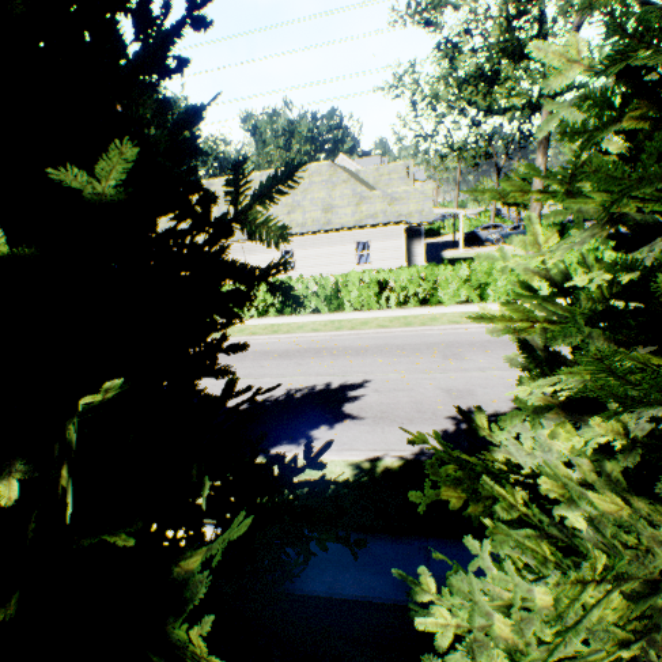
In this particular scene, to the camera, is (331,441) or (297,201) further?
(297,201)

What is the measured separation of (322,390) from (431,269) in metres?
9.38

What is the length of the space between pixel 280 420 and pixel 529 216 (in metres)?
8.02

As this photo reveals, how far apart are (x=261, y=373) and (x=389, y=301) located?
343 inches

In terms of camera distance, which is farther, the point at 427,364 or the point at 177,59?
the point at 427,364

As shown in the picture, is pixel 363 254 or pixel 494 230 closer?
pixel 363 254

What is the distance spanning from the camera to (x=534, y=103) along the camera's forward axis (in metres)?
42.4

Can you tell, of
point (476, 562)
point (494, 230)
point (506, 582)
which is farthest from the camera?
point (494, 230)

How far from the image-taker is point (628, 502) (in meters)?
2.12

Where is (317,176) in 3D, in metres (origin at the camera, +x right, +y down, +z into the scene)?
(-1.02, -10.74, 31.46)

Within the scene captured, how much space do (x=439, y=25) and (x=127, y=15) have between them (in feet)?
75.2

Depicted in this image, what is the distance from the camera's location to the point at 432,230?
191 feet

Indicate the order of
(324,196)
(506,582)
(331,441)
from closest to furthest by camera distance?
1. (506,582)
2. (331,441)
3. (324,196)

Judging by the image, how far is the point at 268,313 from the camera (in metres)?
22.0

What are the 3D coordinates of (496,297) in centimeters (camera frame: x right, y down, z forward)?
(679, -133, 1842)

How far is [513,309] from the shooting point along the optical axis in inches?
83.9

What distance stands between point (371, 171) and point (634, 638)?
138ft

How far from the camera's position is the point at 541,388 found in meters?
2.05

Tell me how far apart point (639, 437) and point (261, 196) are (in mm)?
1899

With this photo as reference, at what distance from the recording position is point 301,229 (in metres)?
28.6

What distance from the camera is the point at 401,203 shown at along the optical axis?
28488mm

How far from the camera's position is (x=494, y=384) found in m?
10.9

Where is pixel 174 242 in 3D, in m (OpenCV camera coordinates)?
(-0.78, -0.43, 2.16)
